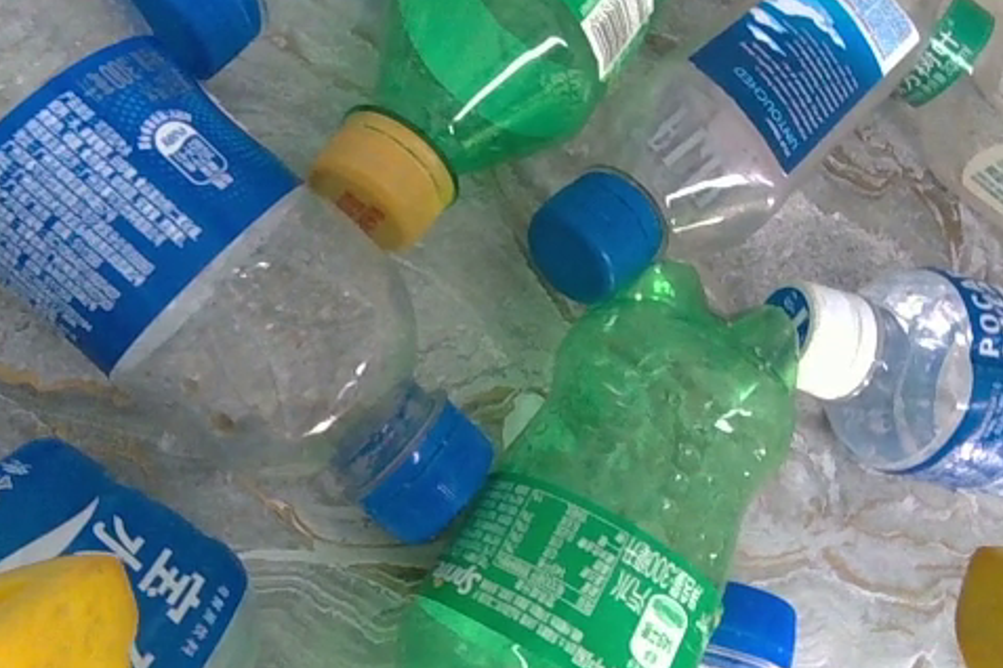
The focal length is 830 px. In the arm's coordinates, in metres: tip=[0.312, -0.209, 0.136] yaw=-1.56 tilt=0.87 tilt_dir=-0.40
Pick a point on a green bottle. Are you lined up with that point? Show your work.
Green bottle: at (558, 624)
Going straight down, the gripper lands at: (327, 581)
Offset right in the picture ≈ 0.032 m
Offset up in the picture ≈ -0.007 m
Picture right, in the arm's axes = (cos(yaw), sin(yaw)) = (cos(-1.56), sin(-1.56)) = (0.011, -1.000)
Picture up, in the arm's axes = (-sin(yaw), cos(yaw)) = (1.000, 0.011)
Move = offset right × picture right + offset up × picture up = 0.032 × (0.011, -1.000) + (-0.007) × (1.000, 0.011) = (-0.007, -0.032) m
Target = tip + move = (0.312, -0.209) + (-0.007, -0.032) = (0.305, -0.241) m
Length of the move = √((-0.007)² + (-0.032)²) = 0.033 m
Lined up (within 0.02 m)? 0.033 ≥ 0.02, so no
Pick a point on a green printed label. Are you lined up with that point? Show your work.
Green printed label: at (554, 572)
Going straight down, the gripper lands at: (327, 581)
Offset right in the picture ≈ 0.032 m
Offset up in the picture ≈ 0.003 m
Picture right, in the arm's axes = (cos(yaw), sin(yaw)) = (cos(-1.56), sin(-1.56)) = (0.011, -1.000)
Picture up, in the arm's axes = (-sin(yaw), cos(yaw)) = (1.000, 0.011)
Move = offset right × picture right + offset up × picture up = 0.032 × (0.011, -1.000) + 0.003 × (1.000, 0.011) = (0.003, -0.032) m
Target = tip + move = (0.312, -0.209) + (0.003, -0.032) = (0.315, -0.241) m
Length of the move = √(0.003² + (-0.032)²) = 0.032 m
Lined up (within 0.02 m)? 0.032 ≥ 0.02, so no
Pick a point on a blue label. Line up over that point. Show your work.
Blue label: at (114, 181)
Going straight down, the gripper lands at: (327, 581)
Offset right in the picture ≈ -0.054 m
Offset up in the picture ≈ 0.067 m
Picture right, in the arm's axes = (cos(yaw), sin(yaw)) = (cos(-1.56), sin(-1.56)) = (0.011, -1.000)
Picture up, in the arm's axes = (-sin(yaw), cos(yaw)) = (1.000, 0.011)
Move = offset right × picture right + offset up × picture up = -0.054 × (0.011, -1.000) + 0.067 × (1.000, 0.011) = (0.066, 0.055) m
Target = tip + move = (0.312, -0.209) + (0.066, 0.055) = (0.378, -0.154) m
Length of the move = √(0.066² + 0.055²) = 0.086 m
Lined up already (within 0.02 m)? 0.086 ≥ 0.02, so no
